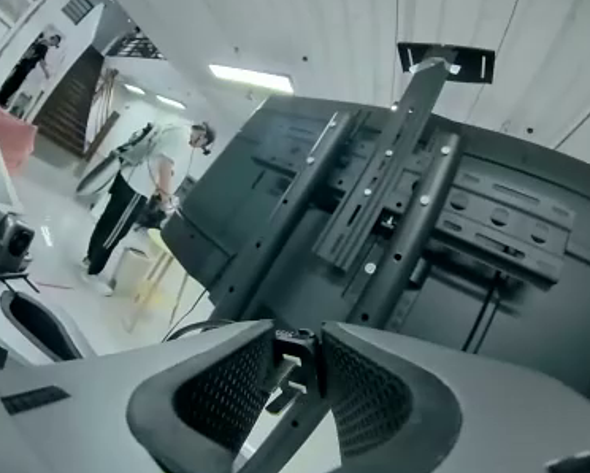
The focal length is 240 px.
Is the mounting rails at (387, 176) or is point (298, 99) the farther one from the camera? point (298, 99)
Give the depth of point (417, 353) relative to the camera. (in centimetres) 7.2
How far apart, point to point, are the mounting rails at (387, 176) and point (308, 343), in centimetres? 36.7
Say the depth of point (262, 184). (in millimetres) 650
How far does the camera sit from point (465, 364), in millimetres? 62
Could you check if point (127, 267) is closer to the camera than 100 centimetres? nope
